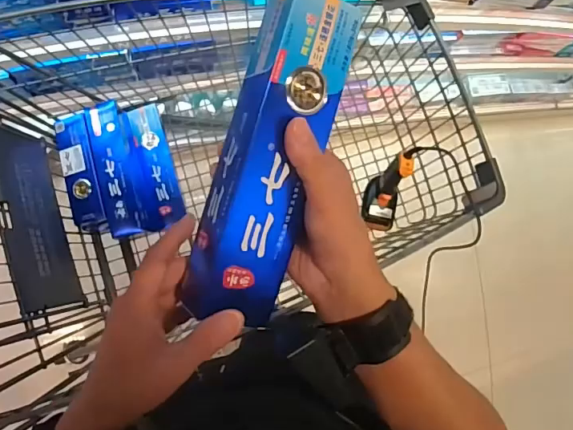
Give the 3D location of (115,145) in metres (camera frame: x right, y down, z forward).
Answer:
(-0.280, -0.115, 0.774)

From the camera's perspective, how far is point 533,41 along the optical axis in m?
1.090

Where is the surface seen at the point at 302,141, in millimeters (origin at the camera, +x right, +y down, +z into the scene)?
(10, -45, 302)

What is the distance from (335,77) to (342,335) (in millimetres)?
173

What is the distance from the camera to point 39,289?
0.587 metres

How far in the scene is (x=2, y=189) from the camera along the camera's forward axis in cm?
56.9

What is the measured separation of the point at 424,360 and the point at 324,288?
0.303 ft

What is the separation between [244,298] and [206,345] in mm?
42

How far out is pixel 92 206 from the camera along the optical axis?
75.1cm

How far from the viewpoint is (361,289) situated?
32.5 centimetres

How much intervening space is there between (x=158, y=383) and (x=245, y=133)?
6.61 inches

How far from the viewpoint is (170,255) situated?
0.320m

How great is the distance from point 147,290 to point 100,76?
2.258 ft

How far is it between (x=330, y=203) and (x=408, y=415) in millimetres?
167

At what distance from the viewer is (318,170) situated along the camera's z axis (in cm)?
30.7

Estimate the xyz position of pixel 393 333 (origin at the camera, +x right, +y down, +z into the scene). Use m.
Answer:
(0.074, 0.080, 0.324)

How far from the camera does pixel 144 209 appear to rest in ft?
2.593

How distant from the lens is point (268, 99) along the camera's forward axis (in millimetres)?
301
